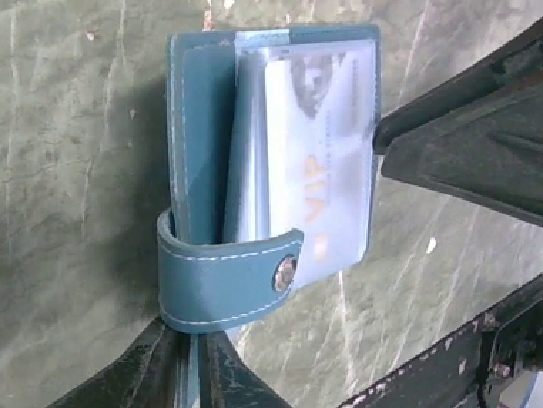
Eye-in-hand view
Compute the depth of the spot at (171, 29) in camera coordinates.

Around 17.6 centimetres.

For this image, determine the depth of the spot at (493, 266).

Around 42.1 centimetres.

Can you tell me which is farther away, the spot at (100, 250) or the spot at (399, 39)?

The spot at (399, 39).

Along the viewing direction, how far away is the spot at (319, 391)?

Around 28.0 centimetres.

